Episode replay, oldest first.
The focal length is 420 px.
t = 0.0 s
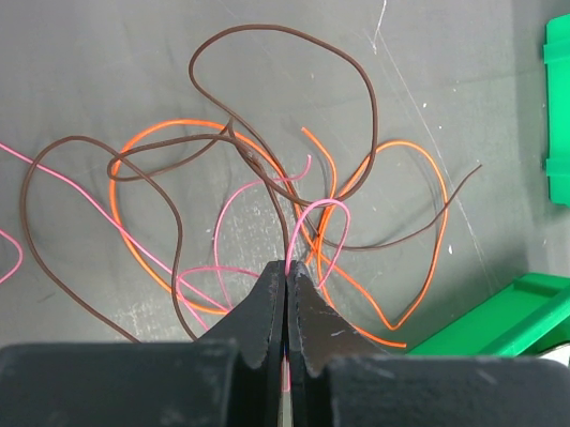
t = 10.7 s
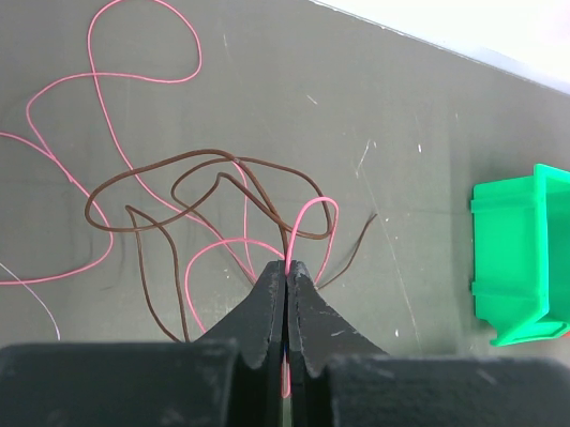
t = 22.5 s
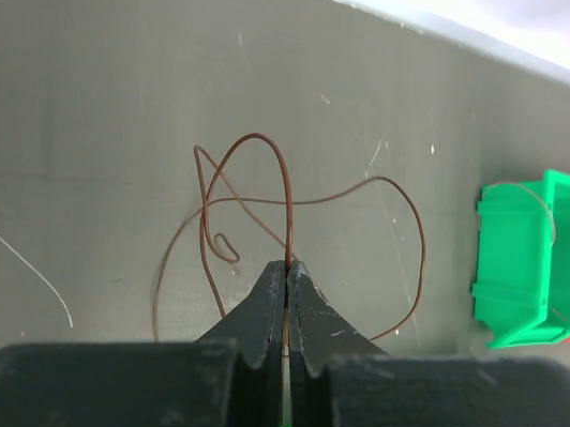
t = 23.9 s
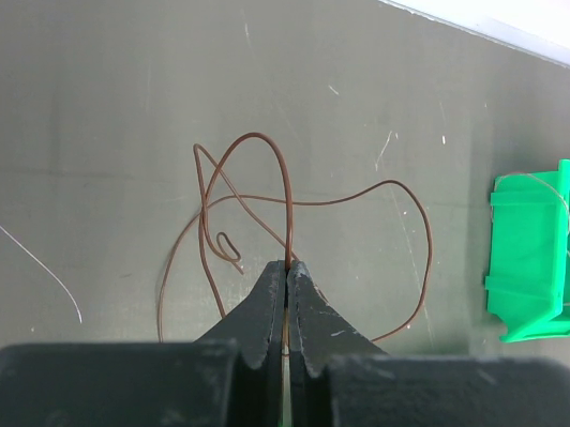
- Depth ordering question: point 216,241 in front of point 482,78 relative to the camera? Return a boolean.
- true
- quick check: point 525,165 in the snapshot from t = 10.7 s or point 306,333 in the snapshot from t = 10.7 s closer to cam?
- point 306,333 in the snapshot from t = 10.7 s
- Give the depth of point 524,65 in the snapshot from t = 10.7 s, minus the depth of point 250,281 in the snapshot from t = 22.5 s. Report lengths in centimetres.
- 23.3 cm
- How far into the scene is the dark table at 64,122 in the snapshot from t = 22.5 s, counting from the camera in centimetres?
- approximately 26.7 cm
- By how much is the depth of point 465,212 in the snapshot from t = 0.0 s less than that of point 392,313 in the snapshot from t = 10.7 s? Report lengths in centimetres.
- 8.1 cm
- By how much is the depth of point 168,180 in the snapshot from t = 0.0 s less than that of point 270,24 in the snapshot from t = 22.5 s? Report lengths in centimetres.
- 12.6 cm
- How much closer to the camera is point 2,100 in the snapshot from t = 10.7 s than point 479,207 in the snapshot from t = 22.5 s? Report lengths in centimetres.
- 21.4 cm
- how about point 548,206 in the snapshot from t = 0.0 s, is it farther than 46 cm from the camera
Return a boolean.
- false
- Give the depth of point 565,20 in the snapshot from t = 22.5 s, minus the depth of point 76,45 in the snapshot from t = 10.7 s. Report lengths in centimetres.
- 19.6 cm
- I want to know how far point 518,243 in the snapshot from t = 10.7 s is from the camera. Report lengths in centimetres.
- approximately 41.6 cm
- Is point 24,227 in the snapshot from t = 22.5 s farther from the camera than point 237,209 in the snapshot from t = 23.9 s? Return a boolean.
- false
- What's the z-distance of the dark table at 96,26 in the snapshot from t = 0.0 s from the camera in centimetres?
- approximately 19.3 cm
